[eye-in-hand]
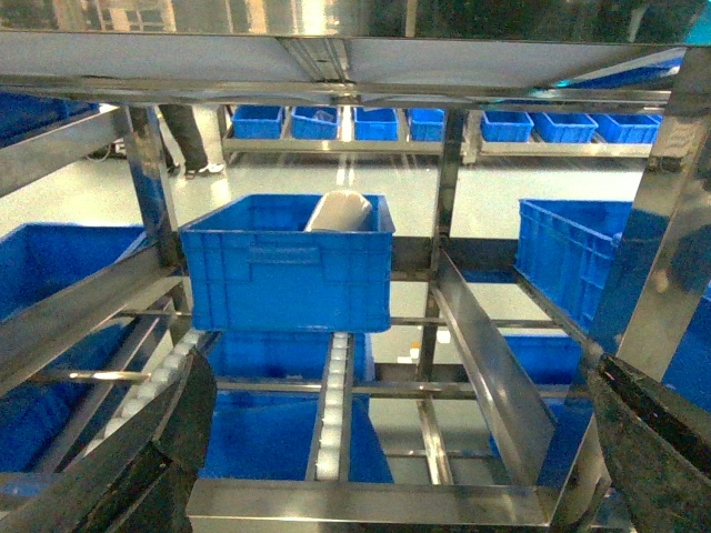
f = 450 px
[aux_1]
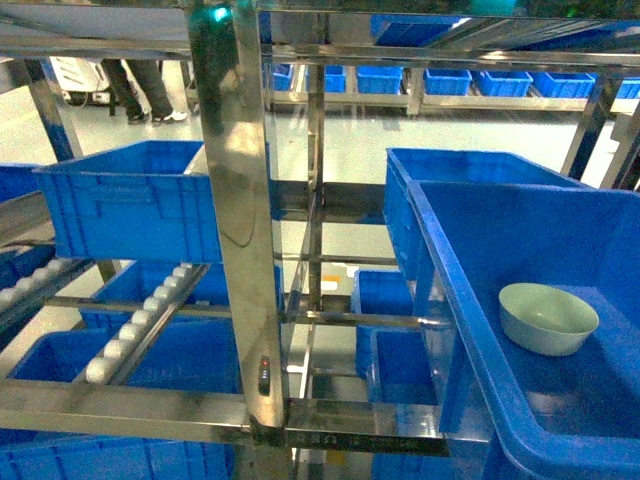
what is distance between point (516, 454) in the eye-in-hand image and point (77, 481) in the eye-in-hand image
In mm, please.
about 499 mm
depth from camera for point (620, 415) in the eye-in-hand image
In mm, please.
about 86 mm
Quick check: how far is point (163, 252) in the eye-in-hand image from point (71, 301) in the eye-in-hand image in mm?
about 315 mm
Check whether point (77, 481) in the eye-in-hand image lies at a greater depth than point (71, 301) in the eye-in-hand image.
no
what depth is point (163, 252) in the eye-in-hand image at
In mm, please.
about 1037 mm
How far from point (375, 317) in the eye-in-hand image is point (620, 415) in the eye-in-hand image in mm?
about 618 mm
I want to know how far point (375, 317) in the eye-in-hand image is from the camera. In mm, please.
about 703 mm
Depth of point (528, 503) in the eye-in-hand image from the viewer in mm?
about 413 mm
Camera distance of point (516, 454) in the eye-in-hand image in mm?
about 491 mm
